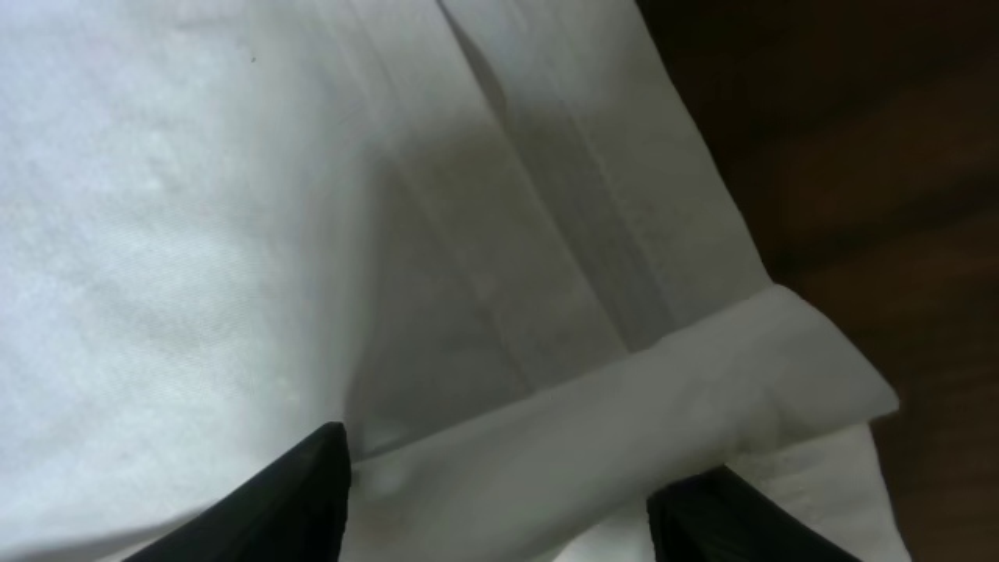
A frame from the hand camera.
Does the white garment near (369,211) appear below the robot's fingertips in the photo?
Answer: no
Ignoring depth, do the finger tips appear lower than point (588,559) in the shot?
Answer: no
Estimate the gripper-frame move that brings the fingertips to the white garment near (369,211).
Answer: 2.3cm left / 4.3cm up / 1.9cm forward
